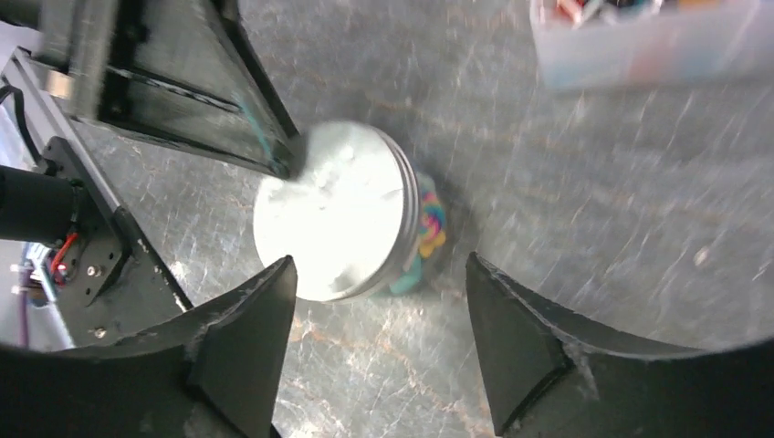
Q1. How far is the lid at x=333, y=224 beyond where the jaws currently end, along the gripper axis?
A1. 26mm

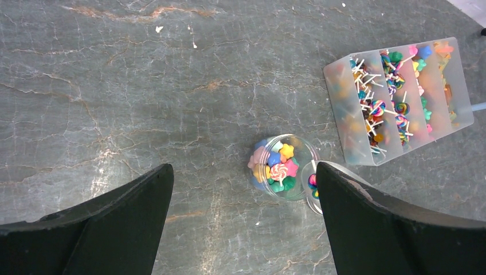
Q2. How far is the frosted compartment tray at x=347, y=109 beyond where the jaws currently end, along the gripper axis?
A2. 196mm

